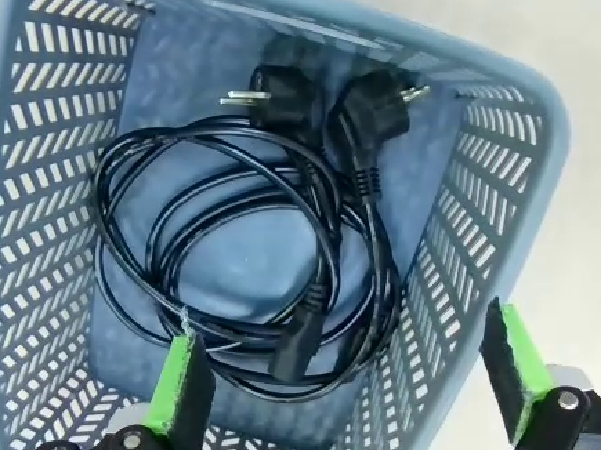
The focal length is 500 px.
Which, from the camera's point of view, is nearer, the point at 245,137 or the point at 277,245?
the point at 245,137

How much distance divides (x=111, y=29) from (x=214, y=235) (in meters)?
0.14

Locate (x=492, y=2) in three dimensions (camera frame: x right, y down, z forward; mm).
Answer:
(113, -128, 256)

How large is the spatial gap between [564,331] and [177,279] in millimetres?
270

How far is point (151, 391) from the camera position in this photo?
0.36m

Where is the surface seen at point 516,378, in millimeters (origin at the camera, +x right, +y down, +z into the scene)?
(51, 36, 108)

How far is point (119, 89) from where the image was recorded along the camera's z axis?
28.4cm

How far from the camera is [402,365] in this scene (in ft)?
0.87

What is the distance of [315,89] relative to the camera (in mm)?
261

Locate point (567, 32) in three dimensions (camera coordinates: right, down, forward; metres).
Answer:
(0.161, -0.113, 0.255)

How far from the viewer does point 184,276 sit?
329mm

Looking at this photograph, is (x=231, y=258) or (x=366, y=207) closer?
(x=366, y=207)

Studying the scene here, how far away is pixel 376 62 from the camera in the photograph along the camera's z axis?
26.9 cm

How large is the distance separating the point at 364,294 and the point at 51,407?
0.23m

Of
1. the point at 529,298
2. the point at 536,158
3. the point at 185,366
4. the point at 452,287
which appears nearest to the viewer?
the point at 185,366

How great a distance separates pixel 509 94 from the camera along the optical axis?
0.18 meters

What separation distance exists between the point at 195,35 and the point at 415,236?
0.586 ft

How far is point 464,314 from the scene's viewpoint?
0.652 feet

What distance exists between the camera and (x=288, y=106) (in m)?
0.25

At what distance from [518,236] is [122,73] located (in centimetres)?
23.6

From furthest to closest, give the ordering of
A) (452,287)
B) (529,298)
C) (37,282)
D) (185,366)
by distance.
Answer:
(529,298)
(37,282)
(452,287)
(185,366)

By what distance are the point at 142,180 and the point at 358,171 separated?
138 mm

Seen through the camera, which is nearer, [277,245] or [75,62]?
[75,62]
